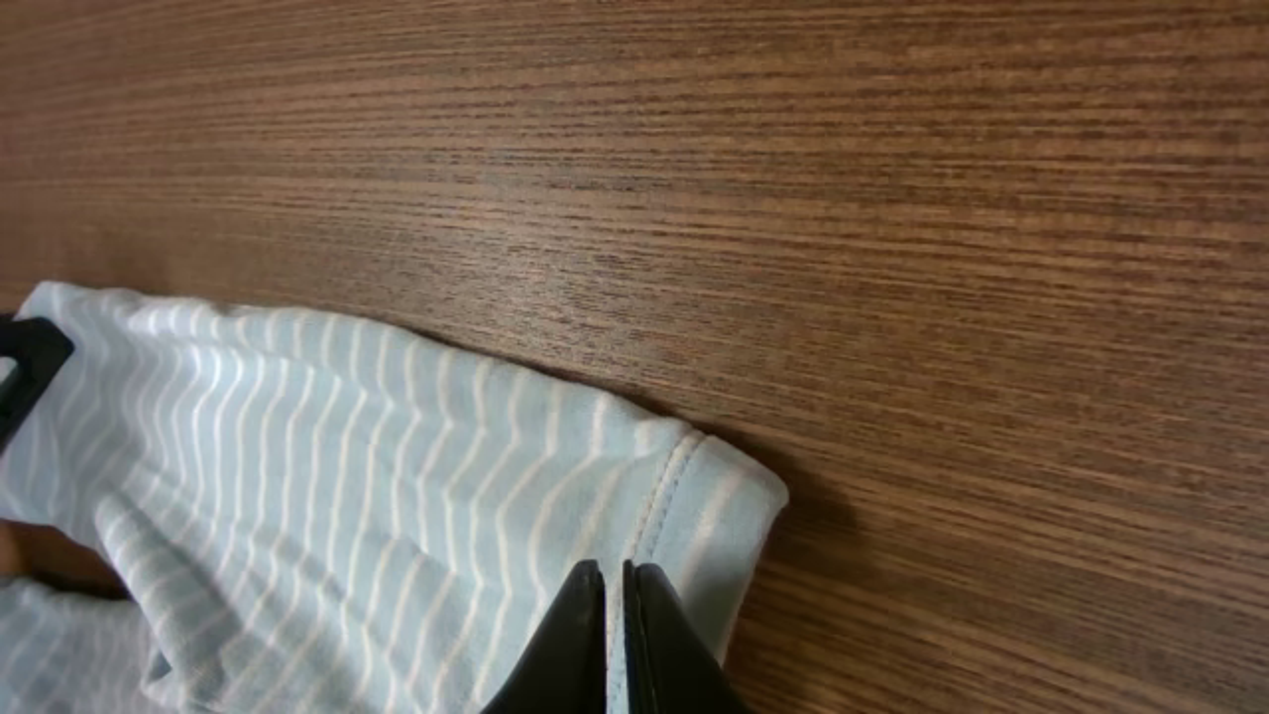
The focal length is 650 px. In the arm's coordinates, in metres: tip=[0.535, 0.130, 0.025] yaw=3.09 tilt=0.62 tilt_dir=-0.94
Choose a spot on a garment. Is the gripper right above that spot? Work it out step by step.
Garment: at (342, 486)
Where the gripper would land: (684, 550)
Gap right in the picture ≈ -0.094 m
Gap up in the picture ≈ 0.003 m
Picture right, in the arm's axes = (cos(yaw), sin(yaw)) = (cos(3.09), sin(3.09)) = (-0.999, 0.052)
Picture up, in the arm's axes = (-sin(yaw), cos(yaw)) = (-0.052, -0.999)
Move = gap right * picture right + gap up * picture up = -0.094 * (-0.999, 0.052) + 0.003 * (-0.052, -0.999) = (0.094, -0.008) m
Target = tip + move = (0.535, 0.130) + (0.094, -0.008) = (0.629, 0.122) m
Distance to move = sqrt(0.094^2 + (-0.008)^2) = 0.094 m
Lined up (within 0.02 m)? 0.094 >= 0.02, so no
